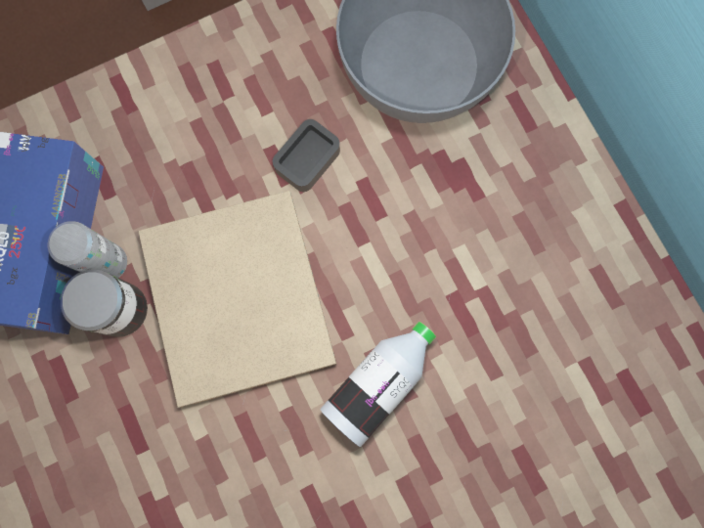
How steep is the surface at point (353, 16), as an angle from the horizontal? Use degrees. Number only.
74
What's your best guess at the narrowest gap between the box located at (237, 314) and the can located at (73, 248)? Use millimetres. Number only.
28
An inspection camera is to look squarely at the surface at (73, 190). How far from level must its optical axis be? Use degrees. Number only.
0
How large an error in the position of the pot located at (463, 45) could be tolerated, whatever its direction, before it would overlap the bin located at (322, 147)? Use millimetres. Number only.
63
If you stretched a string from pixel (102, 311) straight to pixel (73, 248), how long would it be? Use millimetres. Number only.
81
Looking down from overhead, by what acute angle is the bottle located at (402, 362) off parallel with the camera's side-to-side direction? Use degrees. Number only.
48
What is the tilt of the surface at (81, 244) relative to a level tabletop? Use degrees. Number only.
2
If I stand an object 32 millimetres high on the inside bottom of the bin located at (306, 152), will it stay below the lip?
no
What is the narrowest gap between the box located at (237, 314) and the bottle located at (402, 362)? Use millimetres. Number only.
24
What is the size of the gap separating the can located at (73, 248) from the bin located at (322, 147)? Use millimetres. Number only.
234
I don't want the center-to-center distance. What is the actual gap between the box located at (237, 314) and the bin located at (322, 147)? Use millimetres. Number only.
12
